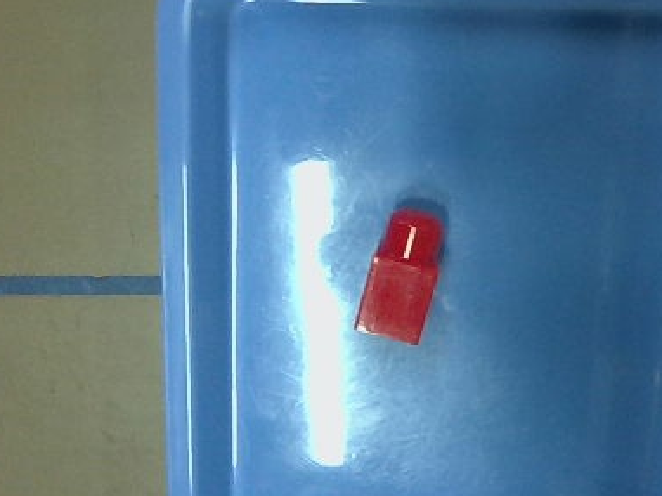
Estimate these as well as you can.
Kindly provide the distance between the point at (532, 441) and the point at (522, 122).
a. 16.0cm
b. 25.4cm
a
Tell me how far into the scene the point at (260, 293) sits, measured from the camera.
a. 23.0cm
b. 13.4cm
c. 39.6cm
c
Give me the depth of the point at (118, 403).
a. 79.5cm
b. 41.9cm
b
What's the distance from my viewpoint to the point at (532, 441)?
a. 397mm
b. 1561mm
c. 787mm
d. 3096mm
a
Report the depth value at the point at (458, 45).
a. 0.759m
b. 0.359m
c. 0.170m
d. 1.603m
b
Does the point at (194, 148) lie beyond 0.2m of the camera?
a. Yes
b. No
a
